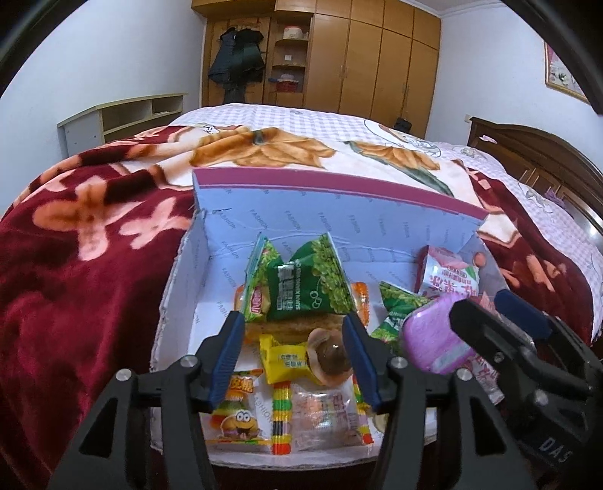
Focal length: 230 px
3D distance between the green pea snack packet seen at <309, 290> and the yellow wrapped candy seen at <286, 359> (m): 0.04
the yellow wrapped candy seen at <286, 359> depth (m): 0.13
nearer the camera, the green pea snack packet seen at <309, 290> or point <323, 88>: green pea snack packet seen at <309, 290>
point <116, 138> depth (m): 0.92
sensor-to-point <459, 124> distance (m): 1.64
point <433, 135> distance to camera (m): 2.18
